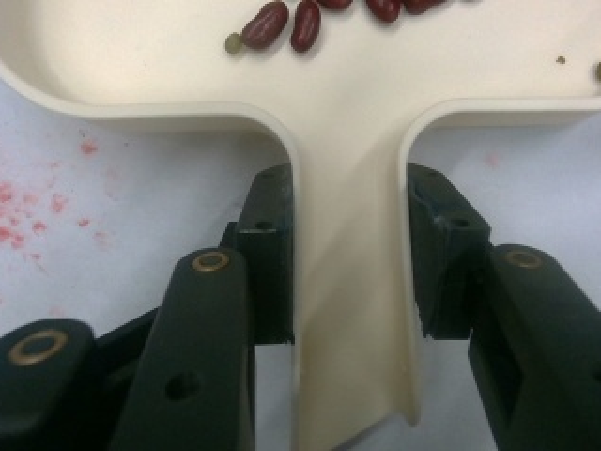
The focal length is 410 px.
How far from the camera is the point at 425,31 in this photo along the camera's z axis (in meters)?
0.102

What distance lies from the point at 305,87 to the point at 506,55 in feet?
0.170

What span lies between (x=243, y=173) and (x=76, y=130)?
0.051m

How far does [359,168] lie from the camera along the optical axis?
3.92 inches

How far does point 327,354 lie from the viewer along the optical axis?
96 mm

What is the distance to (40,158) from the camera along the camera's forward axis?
12.1 cm

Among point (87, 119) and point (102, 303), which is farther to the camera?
point (102, 303)

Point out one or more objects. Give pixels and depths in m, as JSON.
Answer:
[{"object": "beans", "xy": [307, 25], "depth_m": 0.101}, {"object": "dustpan handle", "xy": [350, 311], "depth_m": 0.097}]

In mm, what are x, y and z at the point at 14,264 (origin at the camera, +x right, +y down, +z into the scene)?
(-81, 11, 119)

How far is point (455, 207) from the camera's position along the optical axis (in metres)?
0.069

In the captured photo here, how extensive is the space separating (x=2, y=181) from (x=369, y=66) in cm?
10.8

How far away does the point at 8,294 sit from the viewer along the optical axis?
11.9cm

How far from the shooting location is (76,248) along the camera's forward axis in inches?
4.64

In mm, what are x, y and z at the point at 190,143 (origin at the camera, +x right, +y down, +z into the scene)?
(-31, -23, 116)

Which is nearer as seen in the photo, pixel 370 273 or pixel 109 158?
pixel 370 273

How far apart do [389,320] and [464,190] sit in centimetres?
4.1

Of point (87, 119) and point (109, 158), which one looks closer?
point (87, 119)

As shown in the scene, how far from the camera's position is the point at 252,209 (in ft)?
0.233
